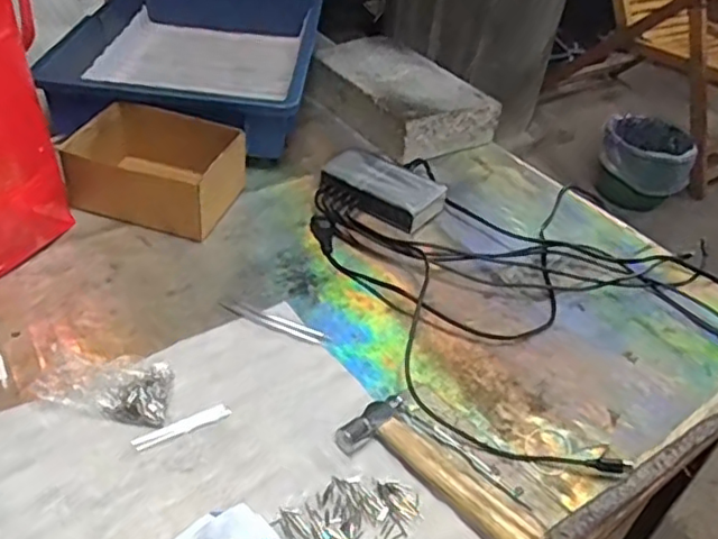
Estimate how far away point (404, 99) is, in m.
0.891
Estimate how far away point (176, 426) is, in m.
0.515
